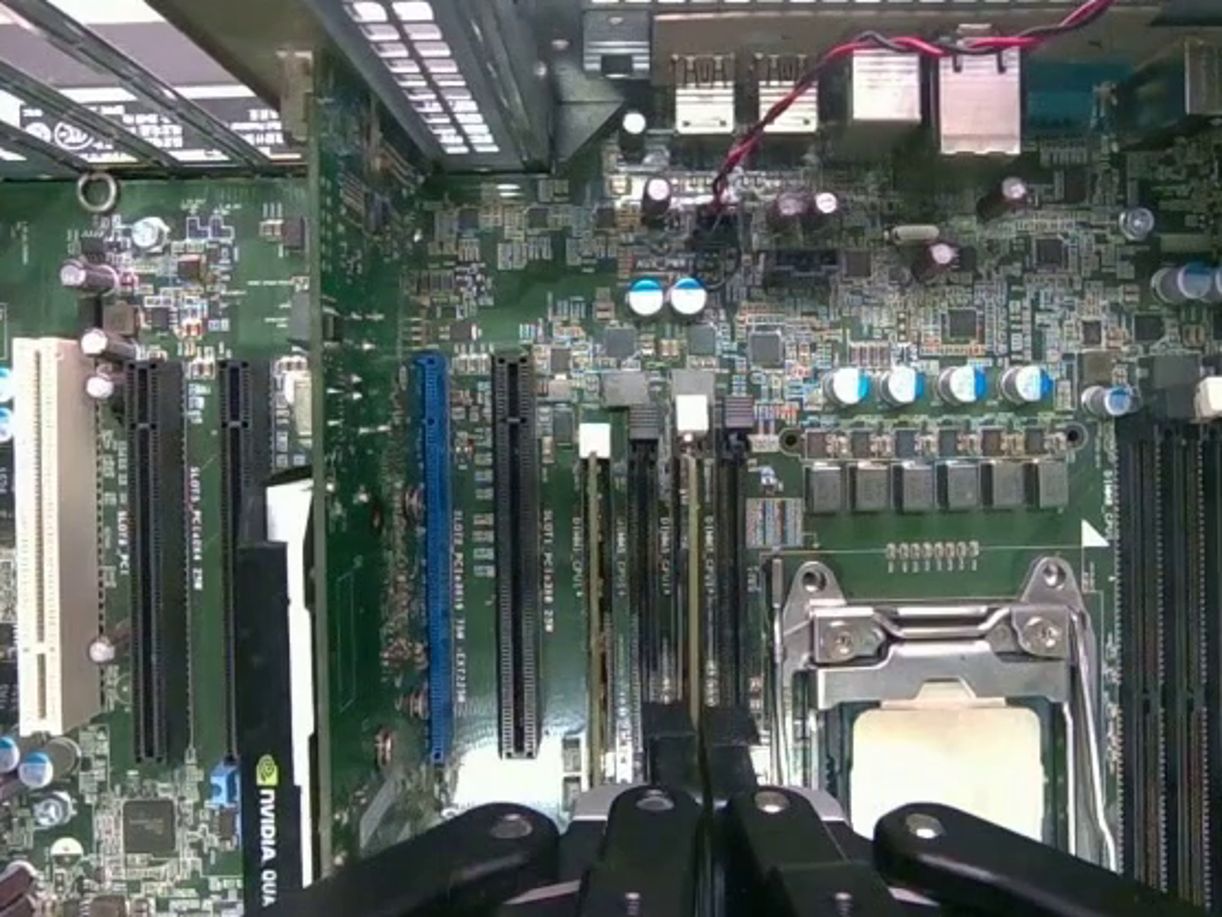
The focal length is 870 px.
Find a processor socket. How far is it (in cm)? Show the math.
Location: (937, 738)
Edge pixels: (855, 756), (1043, 763)
Size in pixels = sqrt((1043 - 855)^2 + (763 - 756)^2) = 188 px
Physical size ≈ 4.3 cm
Depth = focal length * physical size / size in pixels = 870 * 4.3 / 188 = 19.9 cm
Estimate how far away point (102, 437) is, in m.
0.20
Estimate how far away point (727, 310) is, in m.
0.20
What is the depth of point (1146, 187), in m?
0.20
